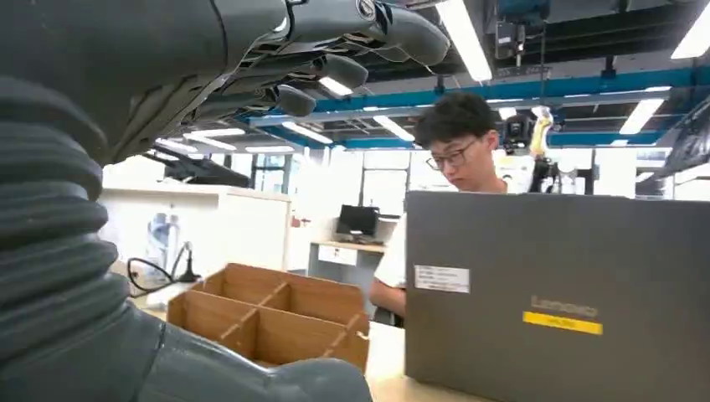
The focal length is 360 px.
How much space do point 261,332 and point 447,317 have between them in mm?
214

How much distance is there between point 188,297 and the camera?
0.40m

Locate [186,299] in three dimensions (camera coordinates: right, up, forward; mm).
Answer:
(-199, -103, 402)

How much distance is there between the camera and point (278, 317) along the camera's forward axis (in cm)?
34.7

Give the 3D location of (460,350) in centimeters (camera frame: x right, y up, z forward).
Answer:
(11.4, -16.9, 42.6)

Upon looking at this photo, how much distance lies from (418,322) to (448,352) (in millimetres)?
48

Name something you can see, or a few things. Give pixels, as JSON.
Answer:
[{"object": "card box", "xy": [268, 314]}]

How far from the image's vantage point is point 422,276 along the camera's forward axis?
1.435ft

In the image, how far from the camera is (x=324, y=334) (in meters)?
0.33

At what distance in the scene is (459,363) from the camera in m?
0.43

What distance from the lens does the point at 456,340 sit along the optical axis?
0.43 metres

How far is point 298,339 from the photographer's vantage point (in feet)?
1.11

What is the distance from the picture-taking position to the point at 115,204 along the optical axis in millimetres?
1231
